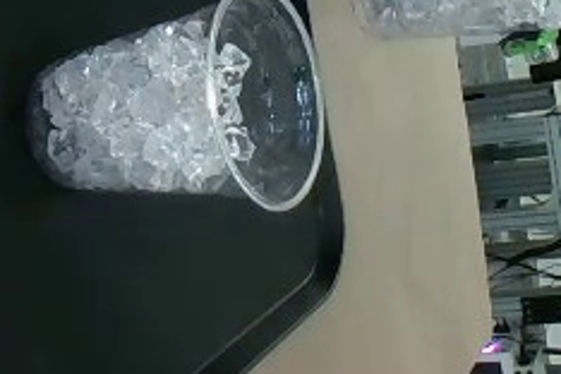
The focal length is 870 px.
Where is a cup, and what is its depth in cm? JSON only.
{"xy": [204, 101], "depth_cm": 32.0}
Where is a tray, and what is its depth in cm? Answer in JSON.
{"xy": [116, 310], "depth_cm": 40.2}
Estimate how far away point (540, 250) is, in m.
2.57
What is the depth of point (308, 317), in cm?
58.6
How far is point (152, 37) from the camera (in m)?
0.34
